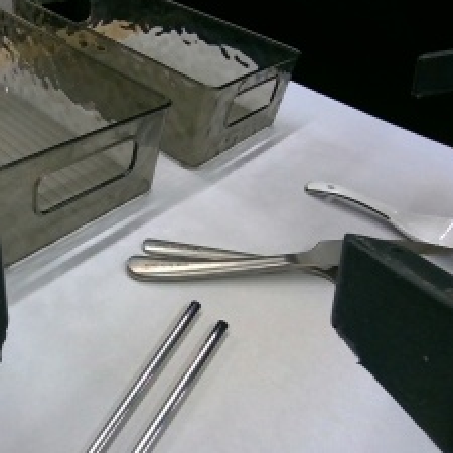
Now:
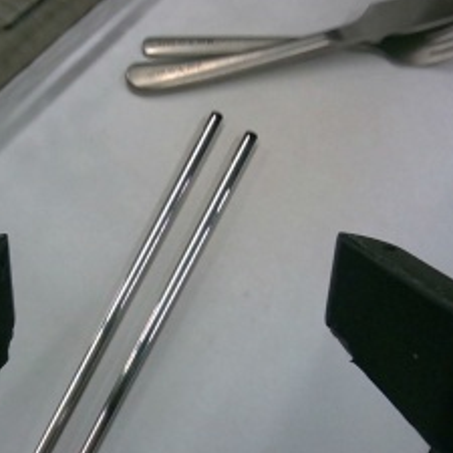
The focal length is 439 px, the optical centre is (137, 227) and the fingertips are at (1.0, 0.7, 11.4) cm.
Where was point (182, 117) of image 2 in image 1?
[168, 302]
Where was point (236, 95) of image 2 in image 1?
[213, 291]
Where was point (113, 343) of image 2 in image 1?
out of view
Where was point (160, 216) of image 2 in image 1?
[138, 381]
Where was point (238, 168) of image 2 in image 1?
[210, 349]
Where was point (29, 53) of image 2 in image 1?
[54, 234]
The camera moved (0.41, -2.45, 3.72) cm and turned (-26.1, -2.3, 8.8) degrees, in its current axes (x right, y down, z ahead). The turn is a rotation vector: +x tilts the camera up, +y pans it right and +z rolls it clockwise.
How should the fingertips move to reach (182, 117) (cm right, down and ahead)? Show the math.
Same point in image 1: (168, 302)
Lens distortion: small
With the camera's turn undone = (168, 302) rotated by (26.1, 2.3, -8.8) degrees = (183, 91)
Parallax in y = 91 - 117 = -26 px
Pixels from centre = 91 - 227 = -136 px
Depth = (focal length × move down - pixels from centre × move ahead) / parallax = (439 × (-2.45) - (-136) × 3.72) / (-26) = (-1075.55 - (-505.92)) / (-26) = -569.63 / (-26) = 21.9 cm
Right of the camera = (x - centre x) × depth / focal length = (182 - 137) × 21.9 / 439 = 2.2 cm
Down from the camera = (y - centre y) × depth / focal length = (117 - 227) × 21.9 / 439 = -5.5 cm
Offset = (right, down, depth) - fingertips = (2.2, -5.5, 21.9) - (1.0, 0.7, 11.4) = (1.2, -6.2, 10.5) cm
Between the fingers? no
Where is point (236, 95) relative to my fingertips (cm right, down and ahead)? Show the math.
Same point in image 1: (213, 291)
Lens distortion: small
With the camera's turn undone = (213, 291) rotated by (26.1, 2.3, -8.8) degrees = (229, 72)
Parallax in y = 72 - 95 = -23 px
Pixels from centre = 72 - 227 = -155 px
Depth = (focal length × move down - pixels from centre × move ahead) / parallax = (439 × (-2.45) - (-155) × 3.72) / (-23) = (-1075.55 - (-576.6)) / (-23) = -498.95 / (-23) = 21.7 cm
Right of the camera = (x - centre x) × depth / focal length = (236 - 137) × 21.7 / 439 = 4.9 cm
Down from the camera = (y - centre y) × depth / focal length = (95 - 227) × 21.7 / 439 = -6.5 cm
Offset = (right, down, depth) - fingertips = (4.9, -6.5, 21.7) - (1.0, 0.7, 11.4) = (3.9, -7.2, 10.3) cm
Between the fingers? no
